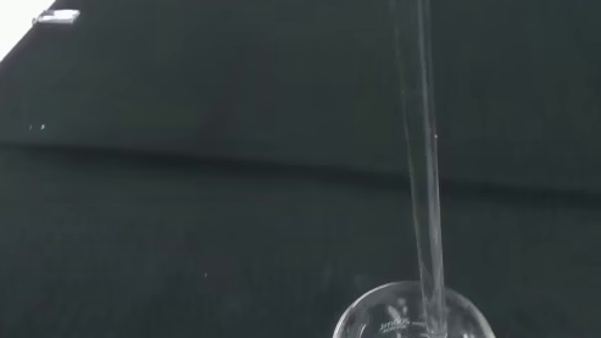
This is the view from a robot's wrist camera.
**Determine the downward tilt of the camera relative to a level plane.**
about 44 degrees

